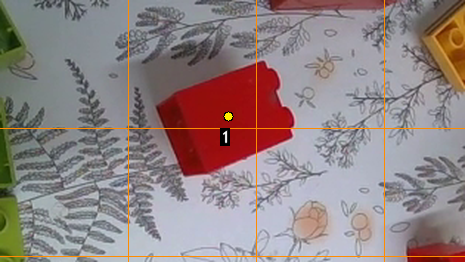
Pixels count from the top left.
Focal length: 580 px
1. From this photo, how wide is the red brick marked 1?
approx. 3.1 cm
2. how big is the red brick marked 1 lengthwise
approx. 4.7 cm
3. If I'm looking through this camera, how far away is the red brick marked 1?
approx. 21.2 cm
